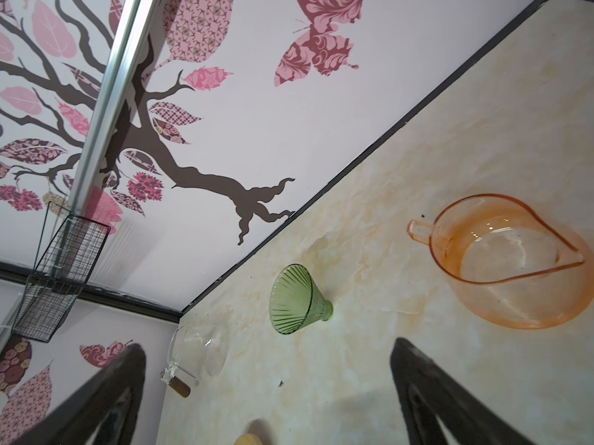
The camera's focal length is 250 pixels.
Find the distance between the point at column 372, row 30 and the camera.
401 mm
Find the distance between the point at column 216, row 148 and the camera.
501 mm
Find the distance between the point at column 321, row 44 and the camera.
403 mm
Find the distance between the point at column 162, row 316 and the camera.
883 mm
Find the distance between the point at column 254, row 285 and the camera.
608 mm
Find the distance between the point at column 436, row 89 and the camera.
456 mm
